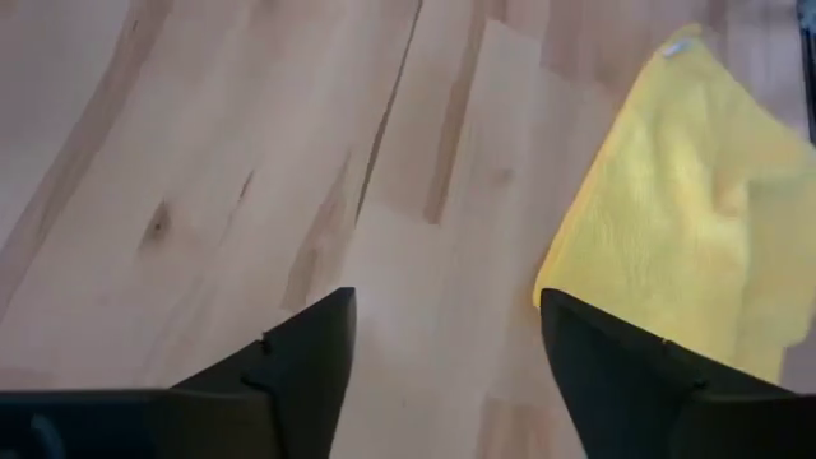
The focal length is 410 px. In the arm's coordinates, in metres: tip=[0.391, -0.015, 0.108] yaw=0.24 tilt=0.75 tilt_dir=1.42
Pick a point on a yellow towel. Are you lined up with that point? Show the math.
Yellow towel: pixel (684, 247)
Spot straight below the gripper: (364, 337)
Gap right in the picture ≈ 0.216 m
Gap up in the picture ≈ 0.063 m
Picture right, in the arm's axes = (cos(yaw), sin(yaw)) = (cos(0.24), sin(0.24)) = (0.971, 0.238)
Picture up, in the arm's axes = (-sin(yaw), cos(yaw)) = (-0.238, 0.971)
Move = gap right * picture right + gap up * picture up = 0.216 * (0.971, 0.238) + 0.063 * (-0.238, 0.971) = (0.195, 0.113) m
New position = tip + move = (0.391, -0.015) + (0.195, 0.113) = (0.586, 0.098) m
Distance to move = sqrt(0.195^2 + 0.113^2) = 0.225 m
Lined up (within 0.02 m)? 0.225 >= 0.02, so no
